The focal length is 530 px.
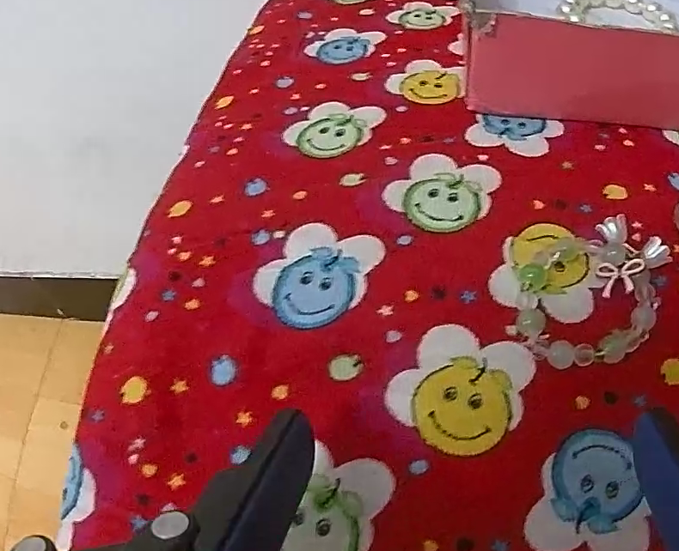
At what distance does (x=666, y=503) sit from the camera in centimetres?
7.8

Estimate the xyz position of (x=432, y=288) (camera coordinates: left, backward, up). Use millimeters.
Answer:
(-28, -158, -4)

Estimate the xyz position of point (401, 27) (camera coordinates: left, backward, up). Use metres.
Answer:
(-0.028, -0.260, 0.134)

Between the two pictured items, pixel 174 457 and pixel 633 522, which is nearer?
pixel 633 522

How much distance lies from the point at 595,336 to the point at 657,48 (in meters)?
0.113

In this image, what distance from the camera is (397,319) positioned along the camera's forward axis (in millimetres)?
154

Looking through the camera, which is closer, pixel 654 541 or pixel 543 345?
pixel 654 541

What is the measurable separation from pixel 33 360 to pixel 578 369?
3.158 feet

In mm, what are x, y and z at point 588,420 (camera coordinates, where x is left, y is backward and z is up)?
(-65, -126, -40)

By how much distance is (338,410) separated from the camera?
0.141 meters

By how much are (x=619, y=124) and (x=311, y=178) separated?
0.129 metres

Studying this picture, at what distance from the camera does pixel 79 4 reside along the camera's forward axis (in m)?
0.412

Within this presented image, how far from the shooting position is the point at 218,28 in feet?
1.378

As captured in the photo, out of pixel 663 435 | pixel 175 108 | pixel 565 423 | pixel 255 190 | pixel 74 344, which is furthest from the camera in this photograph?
pixel 74 344

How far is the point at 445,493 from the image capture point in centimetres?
12.2

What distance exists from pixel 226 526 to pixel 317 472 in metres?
0.056

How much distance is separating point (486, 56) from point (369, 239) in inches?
3.28

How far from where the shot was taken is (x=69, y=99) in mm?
500

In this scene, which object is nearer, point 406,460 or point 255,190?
point 406,460

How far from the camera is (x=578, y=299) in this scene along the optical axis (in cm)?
14.7

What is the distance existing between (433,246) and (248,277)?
61mm

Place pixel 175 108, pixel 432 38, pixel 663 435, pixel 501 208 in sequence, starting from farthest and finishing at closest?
pixel 175 108
pixel 432 38
pixel 501 208
pixel 663 435

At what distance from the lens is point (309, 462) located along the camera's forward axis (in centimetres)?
11.3
